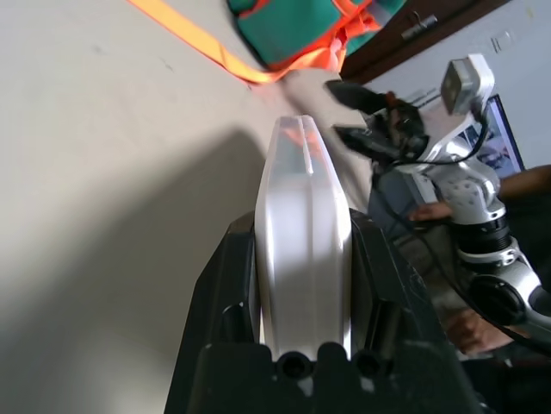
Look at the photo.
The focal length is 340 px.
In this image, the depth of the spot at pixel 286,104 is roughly 38.5 cm.
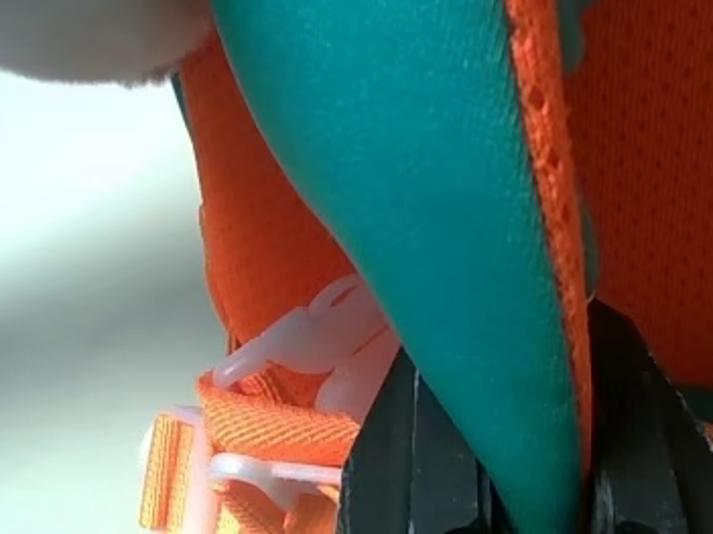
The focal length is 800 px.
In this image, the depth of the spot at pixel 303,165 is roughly 7.2 cm.
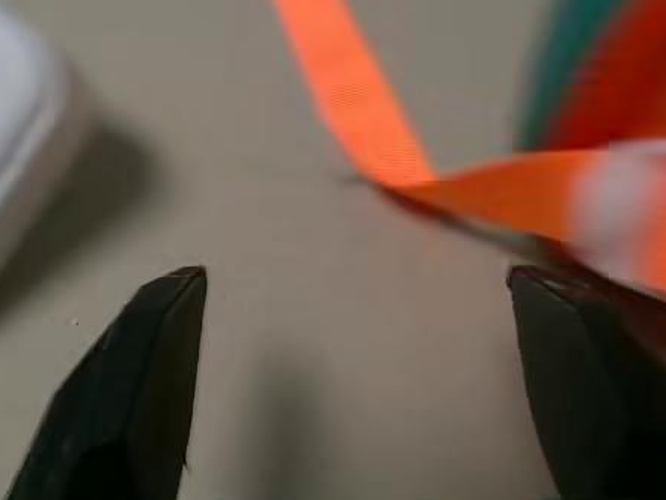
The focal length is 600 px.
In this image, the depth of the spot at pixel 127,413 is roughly 8.0 cm.
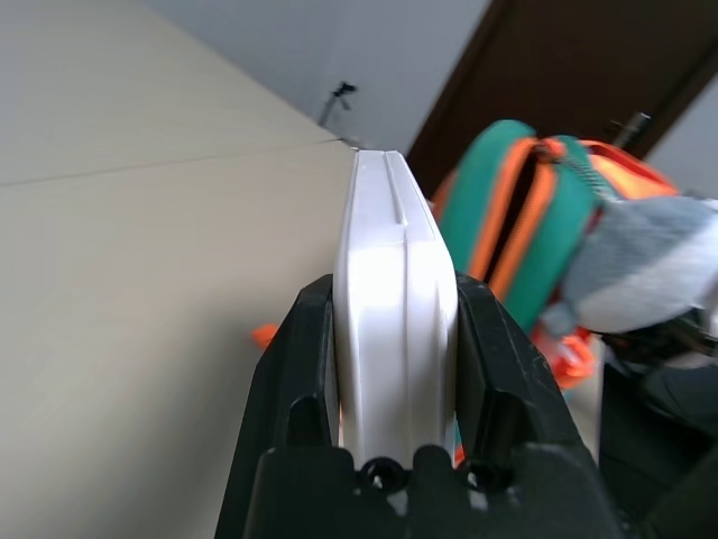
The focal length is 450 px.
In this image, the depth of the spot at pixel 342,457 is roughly 6.4 cm.
